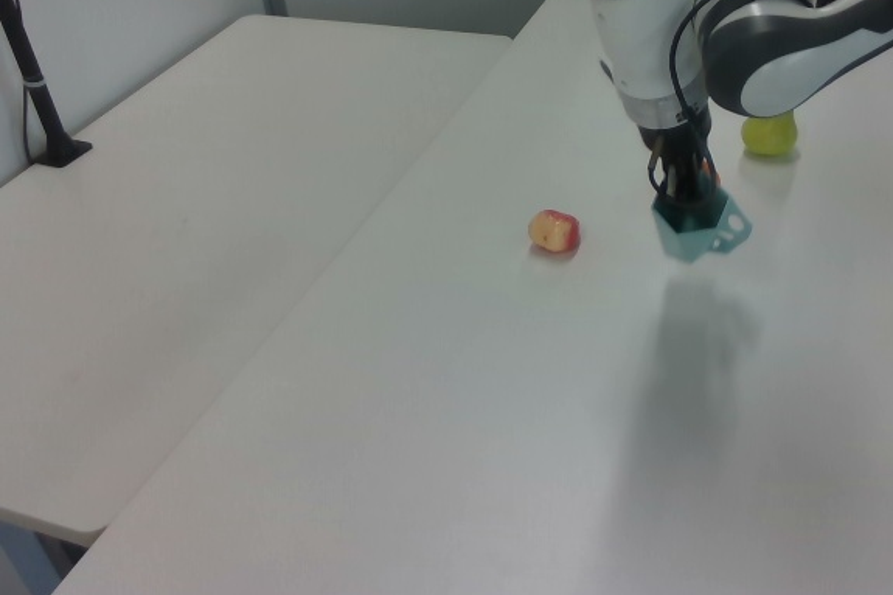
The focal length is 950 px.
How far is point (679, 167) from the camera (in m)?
0.989
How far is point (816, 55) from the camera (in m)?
0.763
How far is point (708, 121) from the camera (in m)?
0.969
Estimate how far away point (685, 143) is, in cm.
96.2
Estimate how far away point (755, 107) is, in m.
0.792
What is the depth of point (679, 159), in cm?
98.7
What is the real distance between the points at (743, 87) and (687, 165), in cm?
23.3
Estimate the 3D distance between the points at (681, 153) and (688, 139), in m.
0.020
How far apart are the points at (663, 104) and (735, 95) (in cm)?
12.0
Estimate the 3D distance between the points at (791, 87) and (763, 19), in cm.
6.0
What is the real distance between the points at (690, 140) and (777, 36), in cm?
21.3
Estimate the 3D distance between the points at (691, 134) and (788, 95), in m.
0.178
